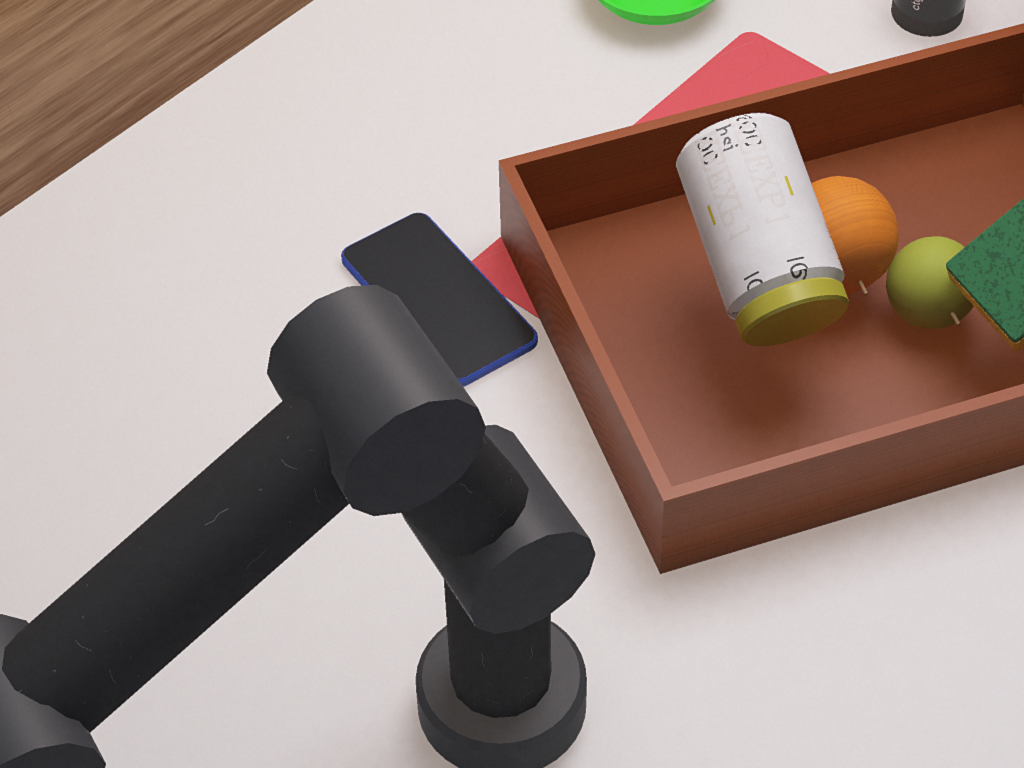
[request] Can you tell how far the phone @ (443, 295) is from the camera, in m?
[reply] 1.64
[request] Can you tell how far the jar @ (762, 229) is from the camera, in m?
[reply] 1.51
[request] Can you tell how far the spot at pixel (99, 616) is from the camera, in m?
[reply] 1.14
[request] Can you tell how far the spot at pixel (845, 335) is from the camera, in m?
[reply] 1.62
